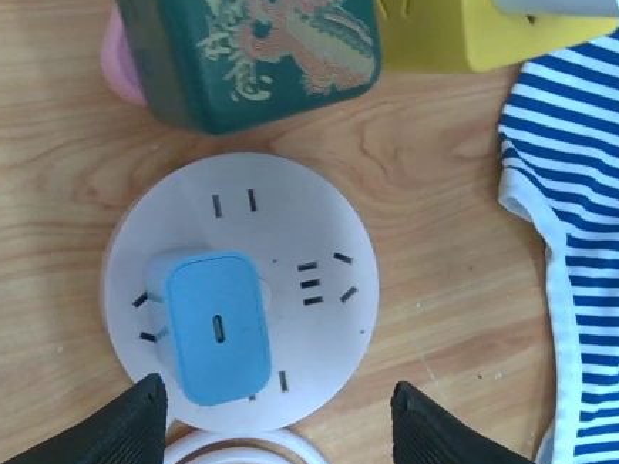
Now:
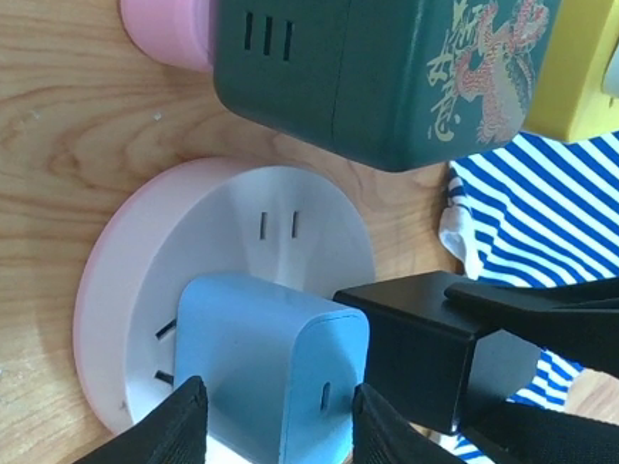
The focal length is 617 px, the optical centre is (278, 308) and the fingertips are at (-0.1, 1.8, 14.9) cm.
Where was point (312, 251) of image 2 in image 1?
[279, 220]
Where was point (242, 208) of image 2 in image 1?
[190, 195]
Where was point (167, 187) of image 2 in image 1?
[147, 195]
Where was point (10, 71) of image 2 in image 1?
[37, 138]
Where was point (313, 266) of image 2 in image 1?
[286, 238]
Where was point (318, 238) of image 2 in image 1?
[282, 208]
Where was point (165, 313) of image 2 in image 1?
[138, 288]
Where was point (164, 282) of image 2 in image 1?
[130, 265]
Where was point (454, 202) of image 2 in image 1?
[504, 166]
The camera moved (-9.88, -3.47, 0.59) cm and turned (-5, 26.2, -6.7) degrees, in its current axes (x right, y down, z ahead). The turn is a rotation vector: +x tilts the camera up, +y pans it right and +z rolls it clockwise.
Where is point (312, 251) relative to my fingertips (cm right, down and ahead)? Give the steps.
Match in image 1: (279, 220)
Lens distortion: small
Without the rotation = (279, 220) rotated by (5, -26.2, 6.7) degrees = (-11, 133)
Disparity in x = -11 - 312 = -323 px
Pixels from centre = -11 - 278 = -289 px
Depth = (focal length * move right - pixels from centre * move ahead) / disparity = (617 * (-9.88) - (-289) * 0.59) / (-323) = (-6095.96 - (-170.51)) / (-323) = -5925.45 / (-323) = 18.3 cm
Right of the camera = (x - centre x) * depth / focal length = (312 - 278) * 18.3 / 617 = 1.0 cm
Down from the camera = (y - centre y) * depth / focal length = (251 - 308) * 18.3 / 617 = -1.7 cm
From the fingertips = (right, down, depth) - fingertips = (1.0, -1.7, 18.3) - (-0.1, 1.8, 14.9) = (1.1, -3.5, 3.4) cm
Between the fingers? no
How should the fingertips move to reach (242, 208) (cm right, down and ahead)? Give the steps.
Match in image 1: (190, 195)
Lens distortion: small
Without the rotation = (190, 195) rotated by (5, -26.2, 6.7) degrees = (-127, 79)
Disparity in x = -127 - 242 = -369 px
Pixels from centre = -127 - 278 = -405 px
Depth = (focal length * move right - pixels from centre * move ahead) / disparity = (617 * (-9.88) - (-405) * 0.59) / (-369) = (-6095.96 - (-238.95)) / (-369) = -5857.01 / (-369) = 15.9 cm
Right of the camera = (x - centre x) * depth / focal length = (242 - 278) * 15.9 / 617 = -0.9 cm
Down from the camera = (y - centre y) * depth / focal length = (208 - 308) * 15.9 / 617 = -2.6 cm
From the fingertips = (right, down, depth) - fingertips = (-0.9, -2.6, 15.9) - (-0.1, 1.8, 14.9) = (-0.8, -4.4, 1.0) cm
Between the fingers? no
